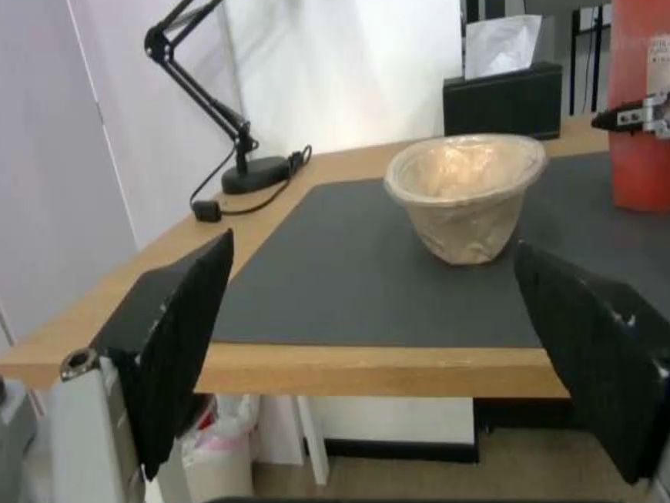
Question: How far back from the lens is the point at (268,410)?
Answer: 120.8 cm.

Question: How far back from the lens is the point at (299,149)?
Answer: 93.5 cm.

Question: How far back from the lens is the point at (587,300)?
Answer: 9.1 cm.

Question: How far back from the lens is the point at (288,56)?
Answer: 88.2 cm.

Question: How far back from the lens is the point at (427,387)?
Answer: 27.9 cm.

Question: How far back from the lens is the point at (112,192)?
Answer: 104.6 cm.

